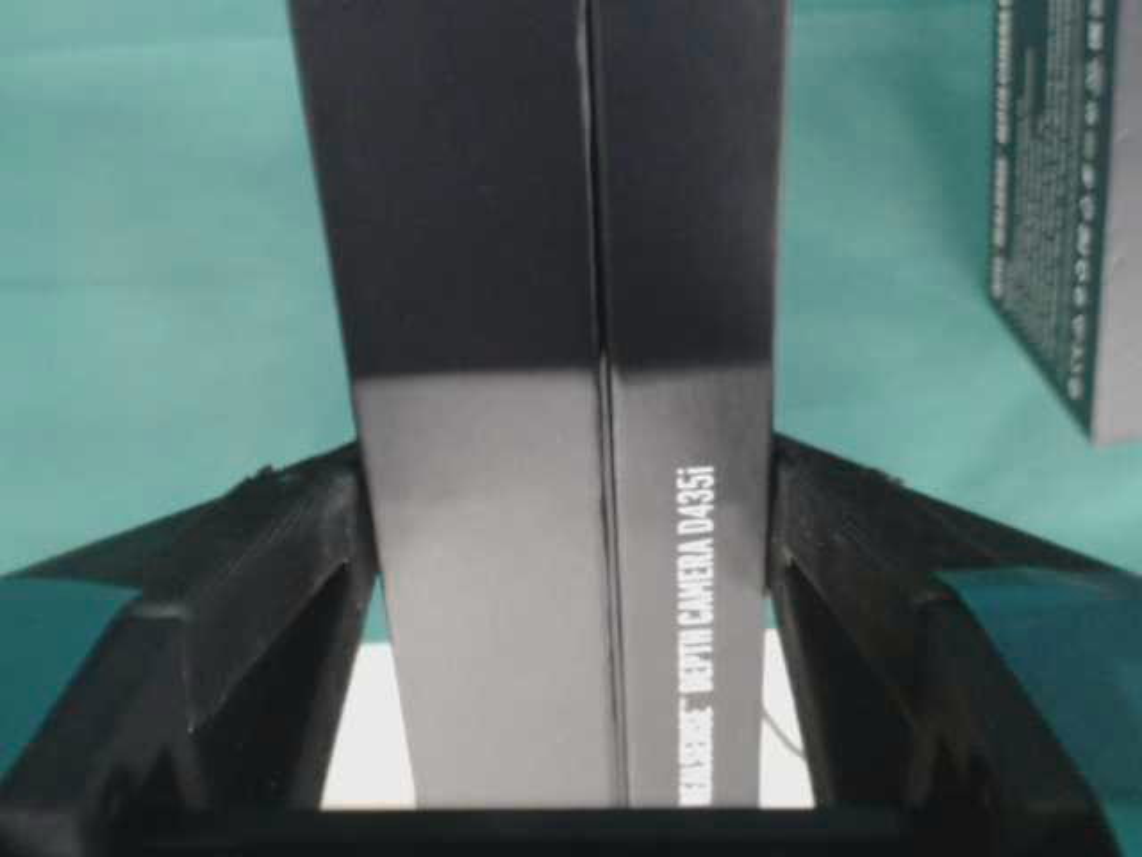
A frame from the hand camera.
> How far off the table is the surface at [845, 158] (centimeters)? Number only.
0.0
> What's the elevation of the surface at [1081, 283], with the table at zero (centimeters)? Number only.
7.6
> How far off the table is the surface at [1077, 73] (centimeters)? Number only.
6.7
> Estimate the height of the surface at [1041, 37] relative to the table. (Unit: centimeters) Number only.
4.1
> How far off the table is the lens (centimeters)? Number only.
35.3
